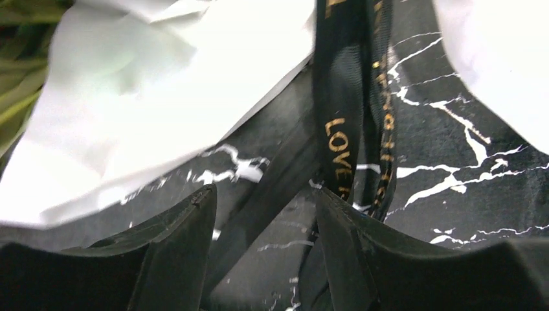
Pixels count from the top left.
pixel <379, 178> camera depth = 15.0 cm
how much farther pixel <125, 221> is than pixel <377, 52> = 5.4 cm
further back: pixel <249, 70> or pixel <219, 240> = pixel <219, 240>
